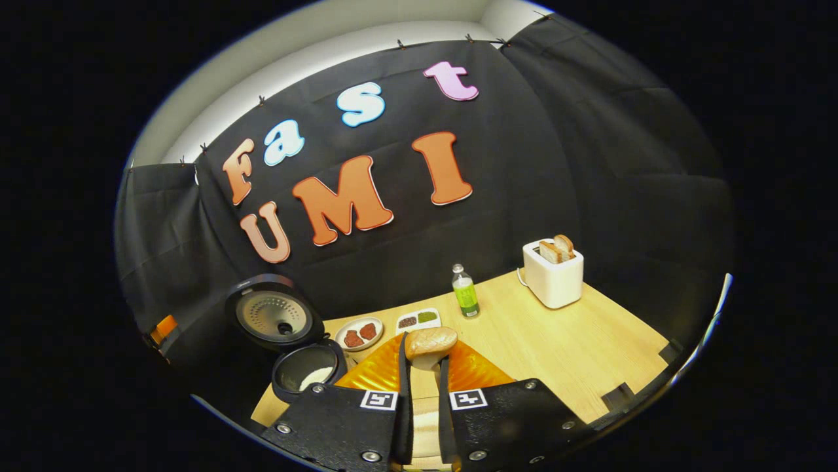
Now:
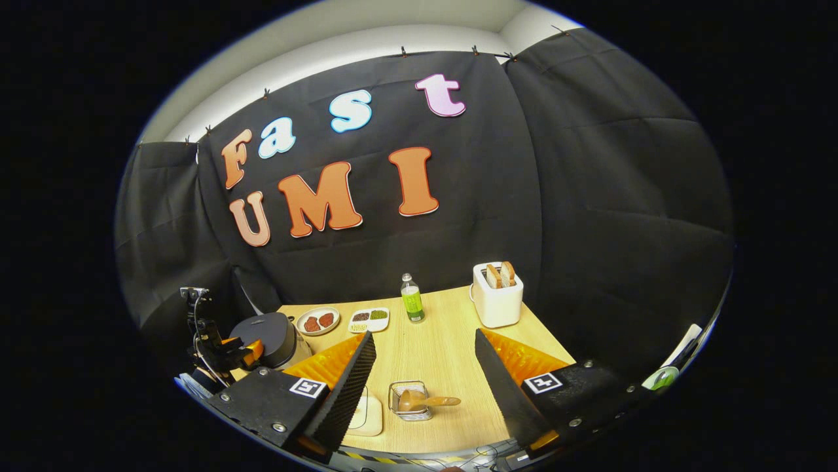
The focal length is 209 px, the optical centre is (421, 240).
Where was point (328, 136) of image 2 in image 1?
[341, 132]
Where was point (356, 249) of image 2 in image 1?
[390, 248]
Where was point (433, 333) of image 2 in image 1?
[495, 325]
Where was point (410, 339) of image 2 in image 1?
[470, 336]
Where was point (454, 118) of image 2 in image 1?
[469, 101]
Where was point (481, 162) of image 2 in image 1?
[506, 142]
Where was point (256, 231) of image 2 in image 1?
[274, 245]
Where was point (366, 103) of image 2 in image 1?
[377, 95]
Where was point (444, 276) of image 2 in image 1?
[488, 265]
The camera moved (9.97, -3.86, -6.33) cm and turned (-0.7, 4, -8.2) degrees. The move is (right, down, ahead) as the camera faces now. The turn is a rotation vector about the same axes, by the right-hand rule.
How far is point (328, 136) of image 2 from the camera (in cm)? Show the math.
Match in image 1: (341, 132)
Lens distortion: too large to triangulate
Estimated depth: about 72.1 cm
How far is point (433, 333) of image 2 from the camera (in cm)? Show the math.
Match in image 1: (495, 325)
Lens distortion: too large to triangulate
Estimated depth: about 61.8 cm
